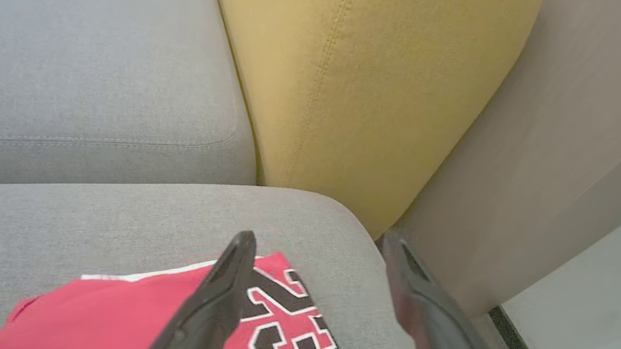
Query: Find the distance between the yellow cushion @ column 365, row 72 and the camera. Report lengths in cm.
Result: 39.2 centimeters
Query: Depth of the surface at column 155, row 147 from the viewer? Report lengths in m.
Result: 0.432 meters
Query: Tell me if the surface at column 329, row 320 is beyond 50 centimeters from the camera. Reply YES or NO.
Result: NO
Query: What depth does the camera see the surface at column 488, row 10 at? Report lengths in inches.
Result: 14.8 inches
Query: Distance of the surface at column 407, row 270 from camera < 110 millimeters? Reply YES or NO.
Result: YES
